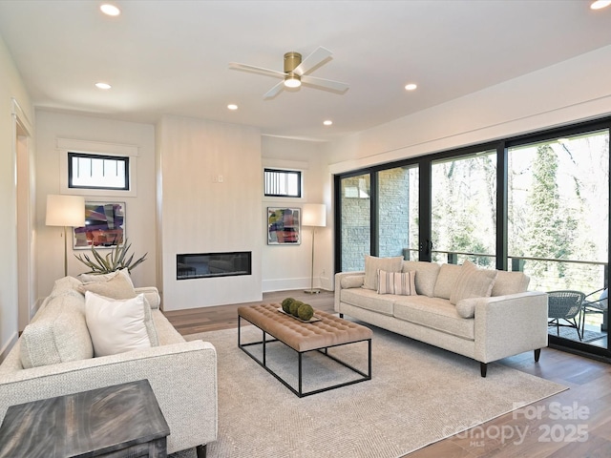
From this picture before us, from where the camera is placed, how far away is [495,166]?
4.60 metres

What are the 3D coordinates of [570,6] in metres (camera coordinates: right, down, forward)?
(1.93, -1.62, 2.77)

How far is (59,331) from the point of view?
1.84m

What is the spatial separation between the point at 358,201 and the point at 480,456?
17.0 feet

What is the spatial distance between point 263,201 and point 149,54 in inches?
150

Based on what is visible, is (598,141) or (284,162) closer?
(598,141)

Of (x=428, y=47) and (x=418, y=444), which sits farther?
(x=428, y=47)

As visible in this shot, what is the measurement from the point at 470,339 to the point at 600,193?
198cm

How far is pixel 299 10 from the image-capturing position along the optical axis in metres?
2.83

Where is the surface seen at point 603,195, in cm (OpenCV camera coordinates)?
(287, -33, 367)

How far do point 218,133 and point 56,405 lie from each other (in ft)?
16.7

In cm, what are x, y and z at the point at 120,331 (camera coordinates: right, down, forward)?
(-102, 57, 211)

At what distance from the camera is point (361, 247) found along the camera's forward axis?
694cm

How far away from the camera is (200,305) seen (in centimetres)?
596

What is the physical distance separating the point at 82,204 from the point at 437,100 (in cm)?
500

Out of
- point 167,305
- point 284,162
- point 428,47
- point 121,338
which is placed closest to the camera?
point 121,338

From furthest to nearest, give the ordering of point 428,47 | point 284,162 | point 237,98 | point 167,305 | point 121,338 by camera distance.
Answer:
point 284,162, point 167,305, point 237,98, point 428,47, point 121,338

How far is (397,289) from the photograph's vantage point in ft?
14.7

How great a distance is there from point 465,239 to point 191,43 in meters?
3.93

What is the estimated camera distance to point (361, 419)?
8.20 feet

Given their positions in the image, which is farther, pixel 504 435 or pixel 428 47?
pixel 428 47

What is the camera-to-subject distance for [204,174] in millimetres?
5988

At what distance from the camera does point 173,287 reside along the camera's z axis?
227 inches
